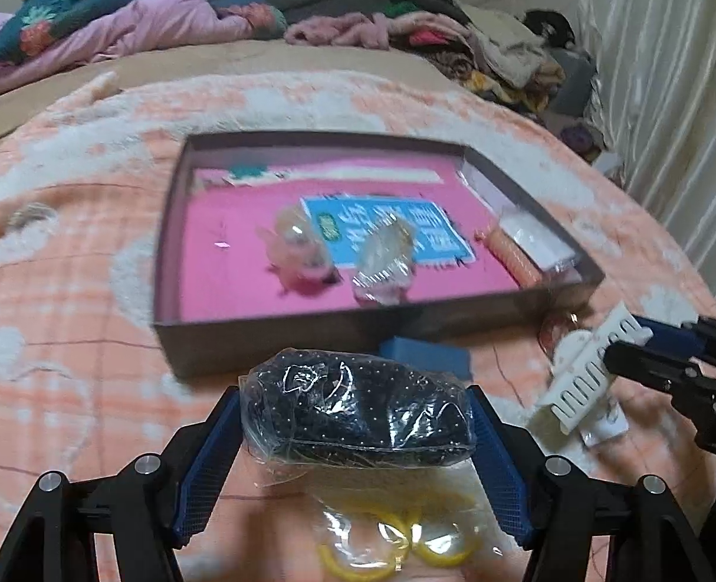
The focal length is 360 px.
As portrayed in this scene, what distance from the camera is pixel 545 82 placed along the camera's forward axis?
1.447 meters

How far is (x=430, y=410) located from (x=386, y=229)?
0.514 ft

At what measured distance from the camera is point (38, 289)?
17.7 cm

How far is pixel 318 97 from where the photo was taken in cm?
55.4

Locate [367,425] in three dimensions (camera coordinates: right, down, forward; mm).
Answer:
(3, 38, 98)

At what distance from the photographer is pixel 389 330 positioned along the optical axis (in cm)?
18.4

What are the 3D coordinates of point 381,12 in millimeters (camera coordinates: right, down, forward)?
(140, -1547, 1578)

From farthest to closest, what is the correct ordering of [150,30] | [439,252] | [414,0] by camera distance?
1. [414,0]
2. [150,30]
3. [439,252]

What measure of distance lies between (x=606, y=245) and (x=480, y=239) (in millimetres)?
200

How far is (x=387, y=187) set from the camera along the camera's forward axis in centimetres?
33.4

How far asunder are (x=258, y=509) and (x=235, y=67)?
0.892 meters

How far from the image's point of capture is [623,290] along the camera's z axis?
0.953 feet

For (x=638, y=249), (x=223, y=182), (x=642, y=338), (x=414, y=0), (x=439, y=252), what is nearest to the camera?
(x=642, y=338)

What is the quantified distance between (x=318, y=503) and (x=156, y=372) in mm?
102

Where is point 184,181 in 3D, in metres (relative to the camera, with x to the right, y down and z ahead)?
(-0.141, -0.090, 0.263)

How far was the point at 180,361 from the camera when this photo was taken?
0.154 m

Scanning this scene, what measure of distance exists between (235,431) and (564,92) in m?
2.072

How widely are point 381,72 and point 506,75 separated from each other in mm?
958

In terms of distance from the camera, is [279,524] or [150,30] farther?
[150,30]

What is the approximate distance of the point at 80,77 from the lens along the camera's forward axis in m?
0.706

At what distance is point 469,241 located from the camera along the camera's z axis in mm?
293

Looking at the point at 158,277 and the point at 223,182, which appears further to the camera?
the point at 223,182

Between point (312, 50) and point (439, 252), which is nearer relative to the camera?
point (439, 252)
